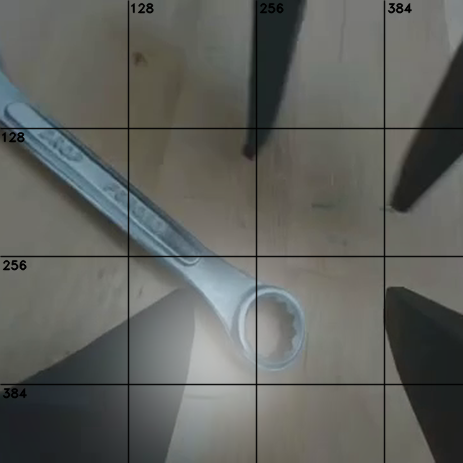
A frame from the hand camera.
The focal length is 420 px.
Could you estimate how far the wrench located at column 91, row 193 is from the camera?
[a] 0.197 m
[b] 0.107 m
[b] 0.107 m
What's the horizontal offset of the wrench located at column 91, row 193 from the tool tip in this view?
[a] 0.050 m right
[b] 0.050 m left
[b] 0.050 m left
